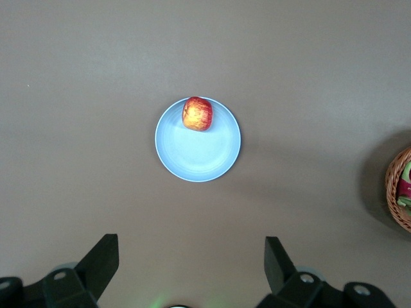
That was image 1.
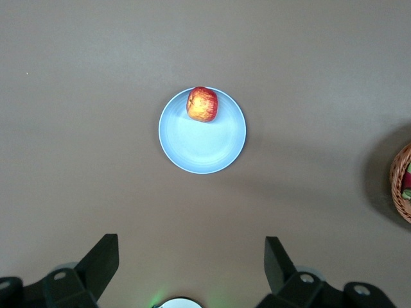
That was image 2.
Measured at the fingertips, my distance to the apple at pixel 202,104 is 394 millimeters.
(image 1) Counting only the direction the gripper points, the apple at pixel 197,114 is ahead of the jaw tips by 379 millimeters.
